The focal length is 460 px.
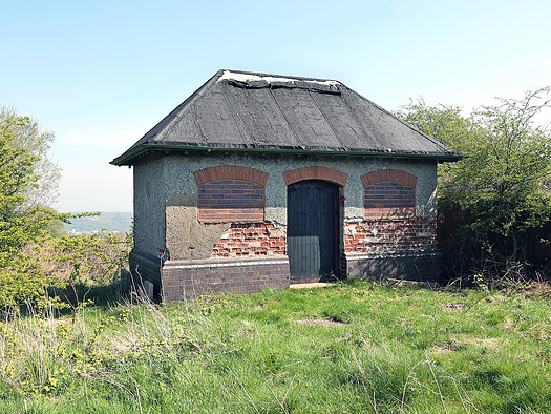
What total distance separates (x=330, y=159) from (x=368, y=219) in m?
1.64

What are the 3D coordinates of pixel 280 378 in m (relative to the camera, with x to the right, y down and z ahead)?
(0.06, 1.75, 4.65)

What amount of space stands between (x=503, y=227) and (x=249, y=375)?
24.7 ft

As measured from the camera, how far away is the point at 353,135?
1019cm

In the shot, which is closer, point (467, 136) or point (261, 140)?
point (261, 140)

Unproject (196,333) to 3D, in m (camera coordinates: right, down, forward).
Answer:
(-0.96, 1.55, 5.65)

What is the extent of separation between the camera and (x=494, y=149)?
33.0 feet

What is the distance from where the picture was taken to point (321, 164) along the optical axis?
9.75m

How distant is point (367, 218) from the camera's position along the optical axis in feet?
33.4

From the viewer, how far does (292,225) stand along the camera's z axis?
989 centimetres

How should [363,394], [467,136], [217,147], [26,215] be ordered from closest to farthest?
[363,394], [26,215], [217,147], [467,136]

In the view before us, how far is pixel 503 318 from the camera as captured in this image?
21.0 ft

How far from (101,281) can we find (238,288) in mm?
5801

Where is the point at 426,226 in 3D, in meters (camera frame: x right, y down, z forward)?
(3.61, 0.46, 10.75)

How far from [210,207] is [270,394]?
5192 millimetres

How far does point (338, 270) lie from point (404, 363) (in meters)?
5.78

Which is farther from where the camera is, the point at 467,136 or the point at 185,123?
the point at 467,136

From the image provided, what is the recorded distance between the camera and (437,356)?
488cm

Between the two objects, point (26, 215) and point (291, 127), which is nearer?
point (26, 215)

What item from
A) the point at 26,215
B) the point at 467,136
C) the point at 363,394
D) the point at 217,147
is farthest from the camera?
the point at 467,136

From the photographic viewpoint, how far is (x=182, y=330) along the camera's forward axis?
18.2ft

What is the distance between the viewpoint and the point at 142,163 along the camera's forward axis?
10.7 meters

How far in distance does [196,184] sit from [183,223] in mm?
788
